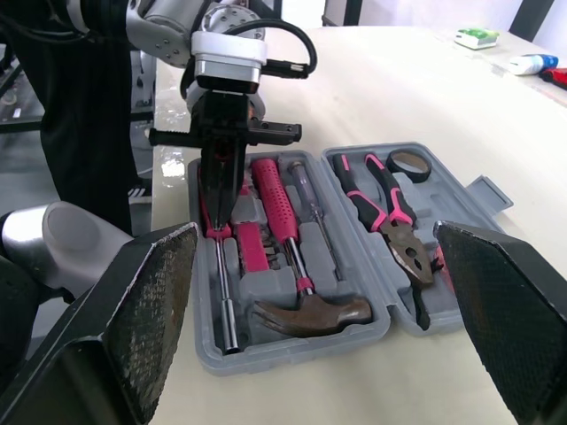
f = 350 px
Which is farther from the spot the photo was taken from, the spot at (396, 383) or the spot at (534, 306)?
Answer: Probably the spot at (396, 383).
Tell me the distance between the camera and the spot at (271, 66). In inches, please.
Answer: Around 9.4 inches.
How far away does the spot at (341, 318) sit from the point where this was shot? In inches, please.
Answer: The spot at (341, 318) sits about 8.8 inches away.
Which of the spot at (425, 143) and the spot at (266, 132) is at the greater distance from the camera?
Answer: The spot at (425, 143) is more distant.
